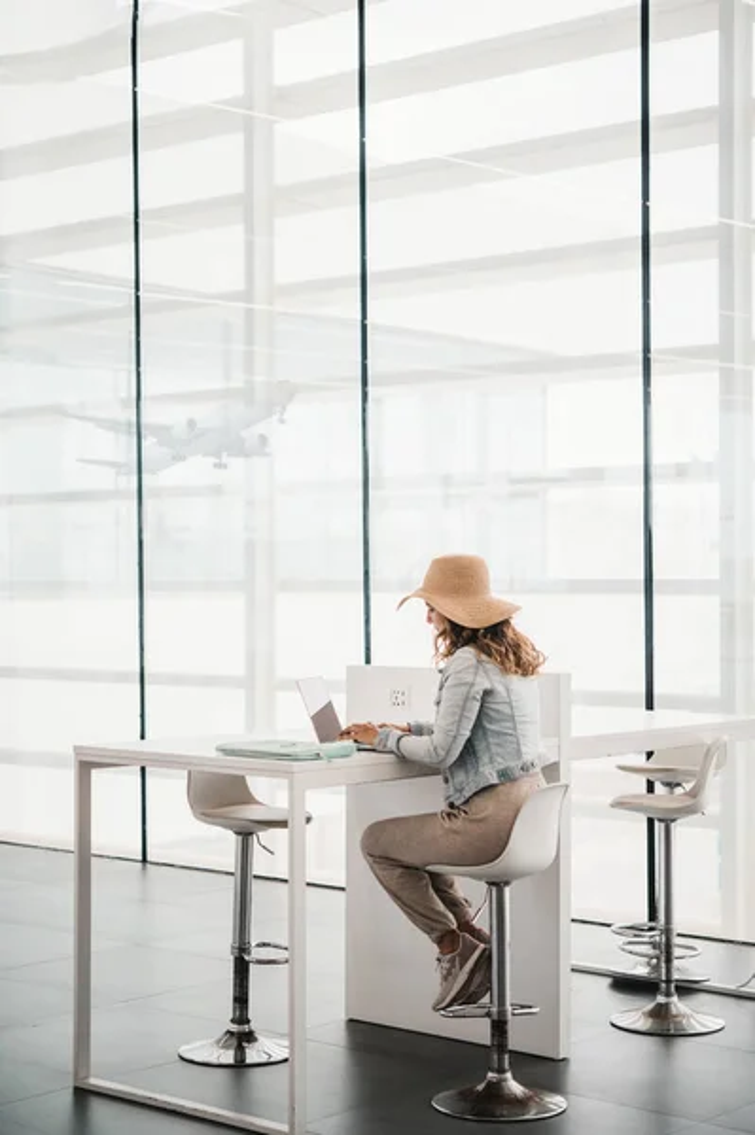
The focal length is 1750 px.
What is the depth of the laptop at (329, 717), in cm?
504.3
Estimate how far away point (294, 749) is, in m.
4.695
